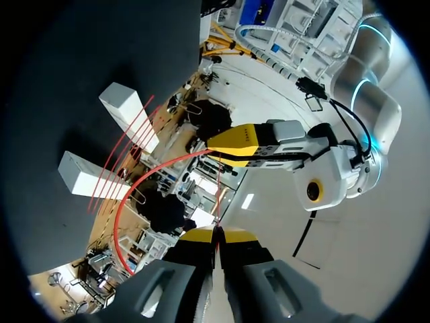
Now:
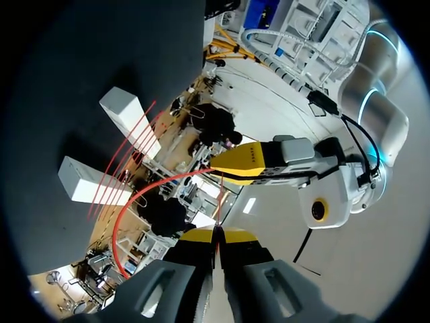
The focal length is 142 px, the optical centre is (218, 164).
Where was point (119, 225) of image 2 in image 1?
[119, 224]
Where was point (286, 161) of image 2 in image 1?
[278, 140]
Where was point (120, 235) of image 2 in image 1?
[120, 234]
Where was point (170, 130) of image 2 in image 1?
[167, 127]
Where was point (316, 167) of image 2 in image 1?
[308, 148]
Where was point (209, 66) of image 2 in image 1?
[206, 62]
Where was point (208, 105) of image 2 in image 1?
[205, 102]
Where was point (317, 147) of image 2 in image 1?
[309, 133]
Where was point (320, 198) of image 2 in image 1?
[314, 179]
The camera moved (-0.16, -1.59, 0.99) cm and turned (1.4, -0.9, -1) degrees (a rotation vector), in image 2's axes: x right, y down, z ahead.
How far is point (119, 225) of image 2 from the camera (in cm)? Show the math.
Same point in image 1: (119, 224)
Lens distortion: too large to triangulate
Depth by eye ≈ 207.2 cm
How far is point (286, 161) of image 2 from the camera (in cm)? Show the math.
Same point in image 1: (278, 140)
Lens distortion: too large to triangulate
Depth by eye ≈ 11.3 cm
